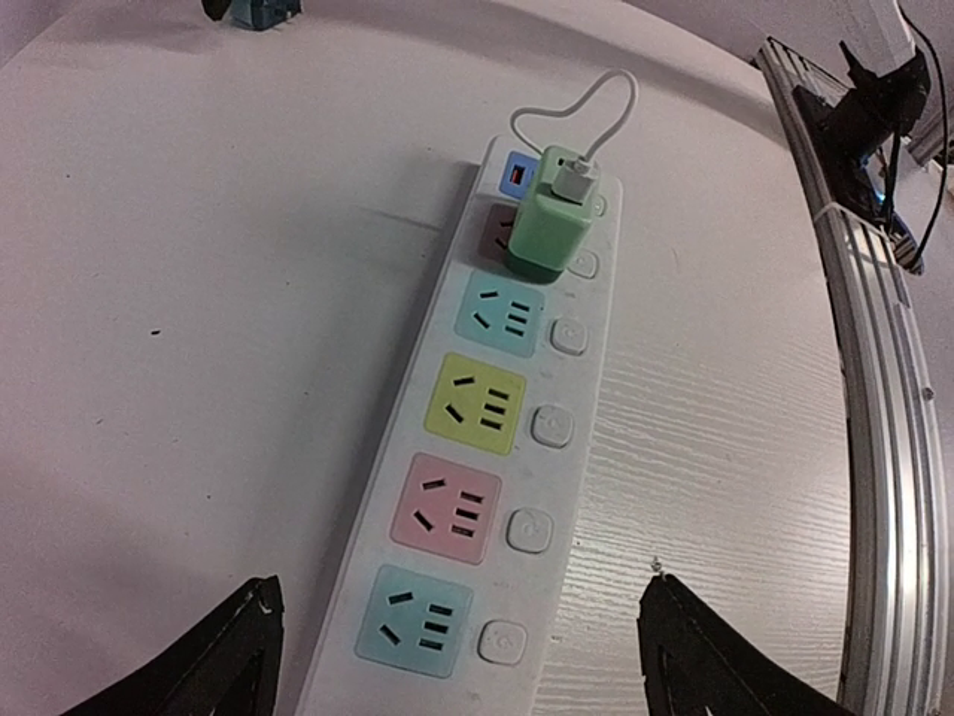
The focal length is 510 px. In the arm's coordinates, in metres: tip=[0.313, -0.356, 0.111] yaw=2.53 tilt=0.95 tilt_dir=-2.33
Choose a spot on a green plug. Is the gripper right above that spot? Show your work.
Green plug: at (552, 224)
Where the gripper would land: (419, 605)
Error right in the image ≈ 0.040 m
Error up in the image ≈ 0.132 m
Image right, in the arm's axes = (cos(yaw), sin(yaw)) = (cos(2.53), sin(2.53)) = (-0.819, 0.574)
Image up, in the arm's axes = (-sin(yaw), cos(yaw)) = (-0.574, -0.819)
Move = error right * image right + error up * image up = 0.040 * (-0.819, 0.574) + 0.132 * (-0.574, -0.819) = (-0.109, -0.085) m
Target = tip + move = (0.313, -0.356) + (-0.109, -0.085) = (0.204, -0.441) m
Length of the move = sqrt((-0.109)^2 + (-0.085)^2) = 0.138 m
Lined up (within 0.02 m)? 0.138 >= 0.02, so no
